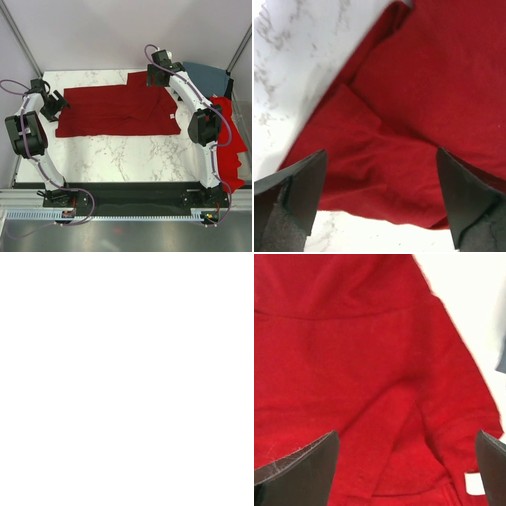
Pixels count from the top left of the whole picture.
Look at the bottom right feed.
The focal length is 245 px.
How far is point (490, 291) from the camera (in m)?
0.273
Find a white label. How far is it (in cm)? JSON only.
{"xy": [474, 483], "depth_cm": 30.5}
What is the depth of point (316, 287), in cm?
26.4
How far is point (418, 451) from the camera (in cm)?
29.4
